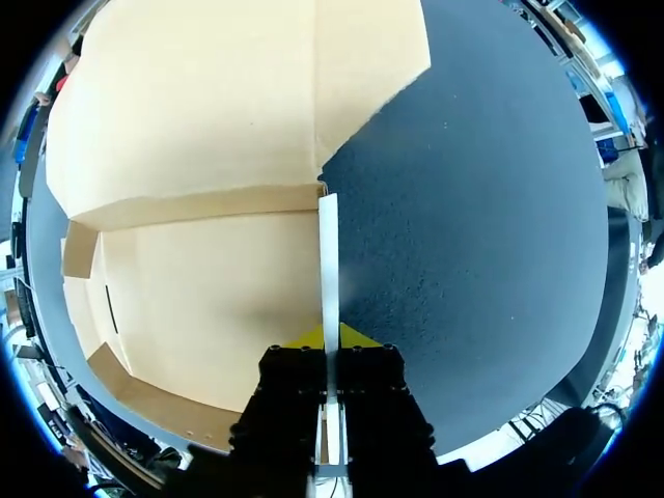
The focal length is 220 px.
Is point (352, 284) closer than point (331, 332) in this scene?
No

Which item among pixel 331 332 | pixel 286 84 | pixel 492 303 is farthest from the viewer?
pixel 492 303

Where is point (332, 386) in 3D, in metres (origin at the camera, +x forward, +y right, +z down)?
(0.080, -0.001, 0.058)

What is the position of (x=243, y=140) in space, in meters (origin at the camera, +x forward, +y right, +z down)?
(0.095, -0.047, -0.056)

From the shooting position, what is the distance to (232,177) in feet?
0.318

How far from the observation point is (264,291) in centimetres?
10.5

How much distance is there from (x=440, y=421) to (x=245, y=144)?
24.0 centimetres

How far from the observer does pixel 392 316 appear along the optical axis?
11.4cm

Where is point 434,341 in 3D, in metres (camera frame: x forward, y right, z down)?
(0.116, 0.061, 0.057)

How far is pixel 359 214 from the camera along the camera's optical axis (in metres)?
0.110

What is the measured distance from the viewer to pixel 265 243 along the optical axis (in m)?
0.103

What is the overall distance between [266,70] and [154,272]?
142 millimetres

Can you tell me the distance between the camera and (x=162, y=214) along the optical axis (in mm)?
97

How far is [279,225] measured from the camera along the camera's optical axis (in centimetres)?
10.3

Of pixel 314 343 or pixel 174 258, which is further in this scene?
pixel 174 258

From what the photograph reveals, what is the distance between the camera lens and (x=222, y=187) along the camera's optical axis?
0.318ft

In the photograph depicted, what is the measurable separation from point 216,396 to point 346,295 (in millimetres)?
119

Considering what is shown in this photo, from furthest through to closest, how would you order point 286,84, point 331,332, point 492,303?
point 492,303, point 286,84, point 331,332

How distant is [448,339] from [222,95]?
0.662 ft

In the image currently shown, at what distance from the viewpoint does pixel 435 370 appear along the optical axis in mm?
118

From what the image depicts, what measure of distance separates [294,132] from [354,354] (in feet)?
0.342

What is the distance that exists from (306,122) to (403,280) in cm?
9.7
